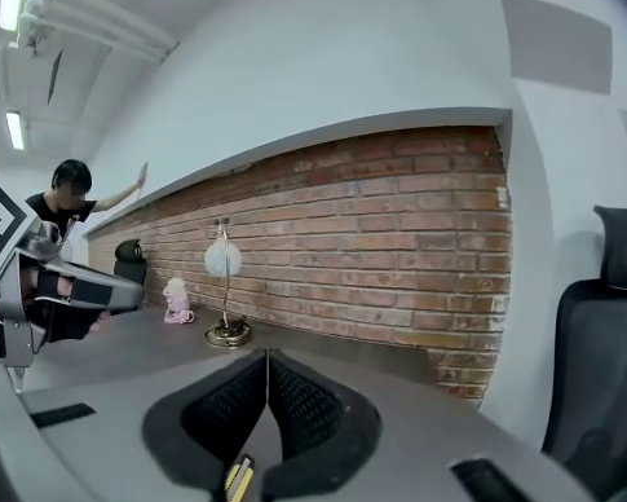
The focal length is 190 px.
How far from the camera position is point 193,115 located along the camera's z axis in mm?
751

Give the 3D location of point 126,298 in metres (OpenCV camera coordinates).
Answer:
(-0.177, 0.046, 0.132)

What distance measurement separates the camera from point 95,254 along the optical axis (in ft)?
6.600

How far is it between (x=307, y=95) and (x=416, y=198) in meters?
0.470

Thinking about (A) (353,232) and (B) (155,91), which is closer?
(A) (353,232)

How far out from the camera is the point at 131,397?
0.230 meters

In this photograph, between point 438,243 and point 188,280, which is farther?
point 188,280

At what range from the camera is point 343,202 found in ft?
2.143

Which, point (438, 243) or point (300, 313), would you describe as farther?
point (300, 313)

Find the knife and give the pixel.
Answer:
(239, 488)

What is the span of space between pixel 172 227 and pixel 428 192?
4.257ft

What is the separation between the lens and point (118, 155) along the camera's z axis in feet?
3.879

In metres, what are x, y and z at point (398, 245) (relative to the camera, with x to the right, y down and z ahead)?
(0.262, -0.018, 0.595)

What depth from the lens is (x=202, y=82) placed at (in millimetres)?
735

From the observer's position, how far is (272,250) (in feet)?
2.468

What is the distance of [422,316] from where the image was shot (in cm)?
56.6

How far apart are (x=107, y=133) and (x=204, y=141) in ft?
7.981

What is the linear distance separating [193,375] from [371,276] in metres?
0.576
